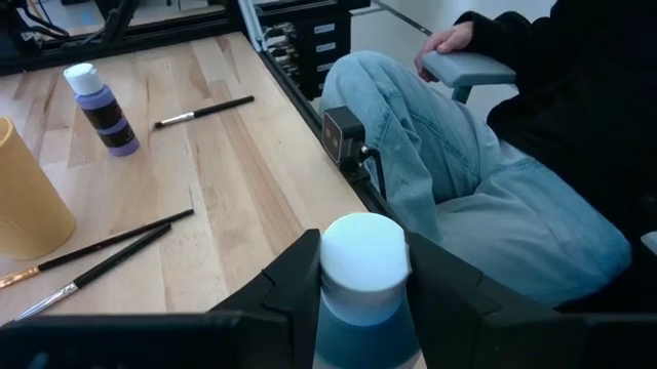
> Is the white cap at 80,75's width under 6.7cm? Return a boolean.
true
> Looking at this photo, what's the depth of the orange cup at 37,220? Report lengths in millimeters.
268mm
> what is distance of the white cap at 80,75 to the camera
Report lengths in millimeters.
319mm
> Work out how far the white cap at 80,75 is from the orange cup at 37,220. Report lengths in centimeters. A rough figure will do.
15cm
